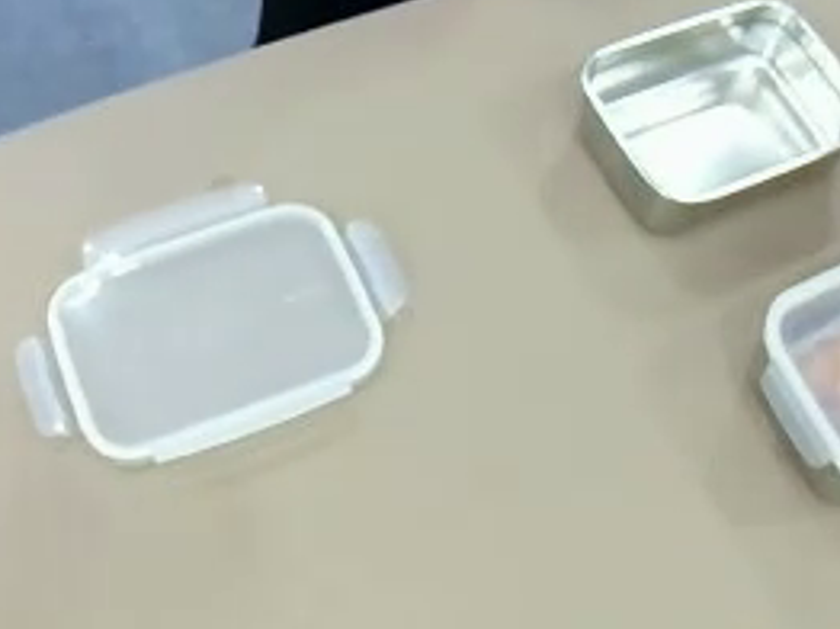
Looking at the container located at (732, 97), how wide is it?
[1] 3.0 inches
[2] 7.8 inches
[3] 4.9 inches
3
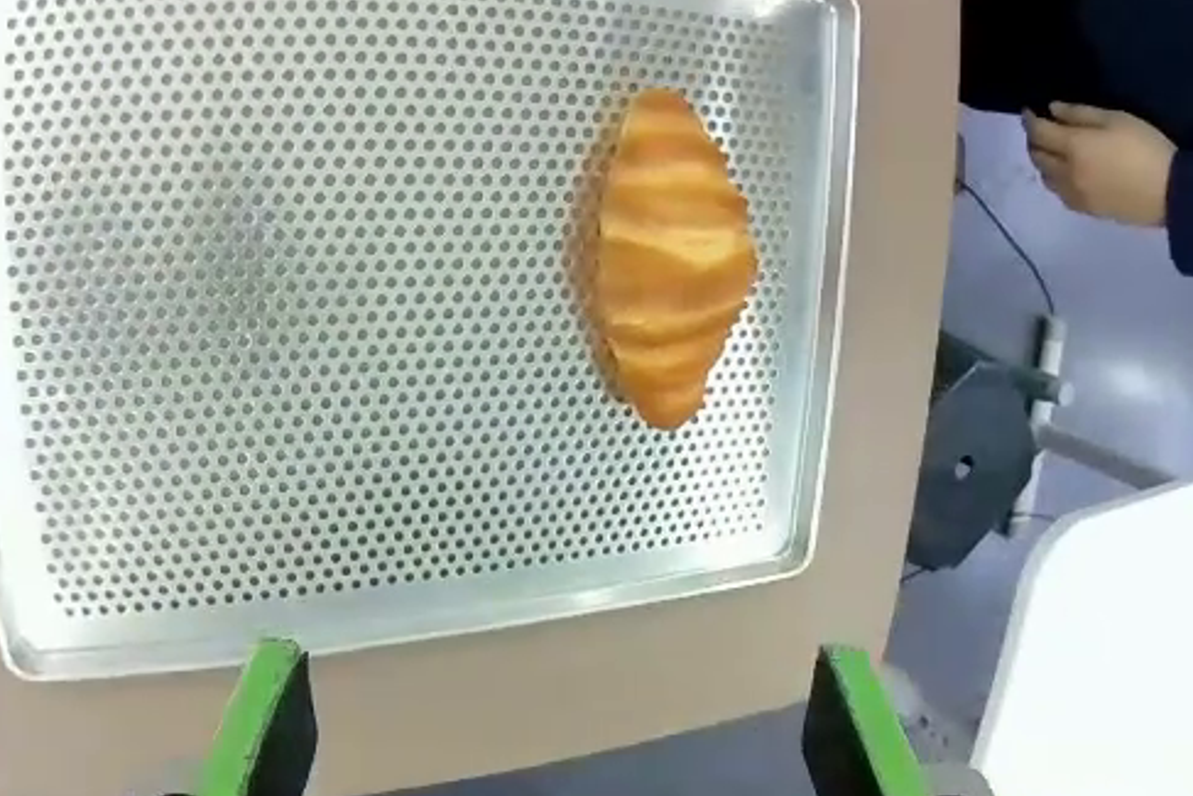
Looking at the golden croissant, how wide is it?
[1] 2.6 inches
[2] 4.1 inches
1
